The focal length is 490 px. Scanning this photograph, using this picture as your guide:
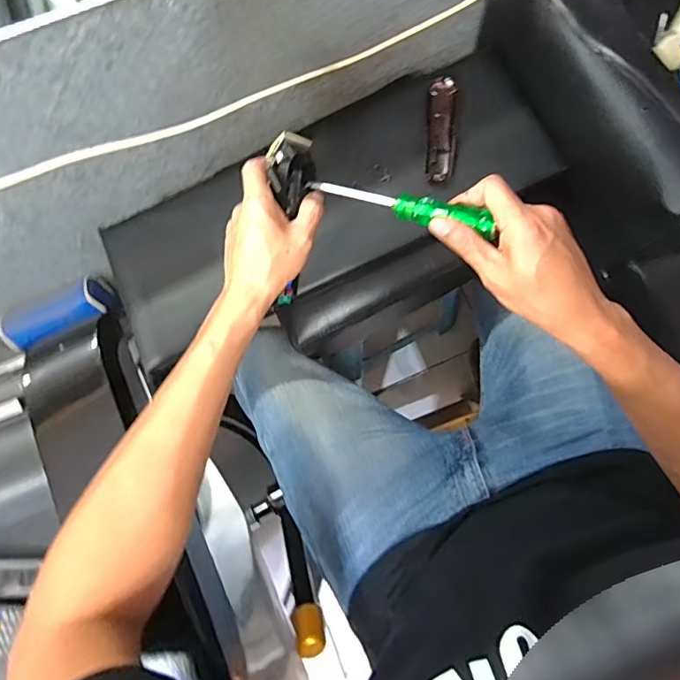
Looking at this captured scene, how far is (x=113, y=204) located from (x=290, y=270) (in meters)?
0.48

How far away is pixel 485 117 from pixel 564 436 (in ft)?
1.31

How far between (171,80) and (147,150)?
14.6cm

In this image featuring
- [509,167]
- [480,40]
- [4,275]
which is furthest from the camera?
[4,275]

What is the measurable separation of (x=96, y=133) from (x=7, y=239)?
10.75 inches

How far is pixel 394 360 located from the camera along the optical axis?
3.971 ft

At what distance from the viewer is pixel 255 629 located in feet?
2.36

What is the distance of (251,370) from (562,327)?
46.0 cm

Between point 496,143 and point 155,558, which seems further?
point 496,143

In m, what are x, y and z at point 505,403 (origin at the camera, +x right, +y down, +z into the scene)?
(0.211, 0.074, 0.644)

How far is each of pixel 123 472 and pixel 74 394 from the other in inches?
4.49

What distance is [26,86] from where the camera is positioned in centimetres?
49.5

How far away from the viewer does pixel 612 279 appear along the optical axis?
65.0cm

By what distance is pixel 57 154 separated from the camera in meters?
0.61

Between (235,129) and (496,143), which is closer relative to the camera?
(496,143)

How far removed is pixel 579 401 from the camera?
0.61 m

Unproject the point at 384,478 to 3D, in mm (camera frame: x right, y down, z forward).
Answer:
(54, 155, 620)

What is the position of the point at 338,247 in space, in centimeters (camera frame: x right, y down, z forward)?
(-0.1, -12.0, 60.2)

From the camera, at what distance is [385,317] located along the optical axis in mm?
1213

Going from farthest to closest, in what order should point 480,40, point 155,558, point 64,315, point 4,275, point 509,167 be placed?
point 64,315, point 4,275, point 480,40, point 509,167, point 155,558

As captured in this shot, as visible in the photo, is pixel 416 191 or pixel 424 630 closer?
pixel 424 630

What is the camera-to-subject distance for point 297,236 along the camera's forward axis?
44.6 cm

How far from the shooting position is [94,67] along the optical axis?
50.1cm
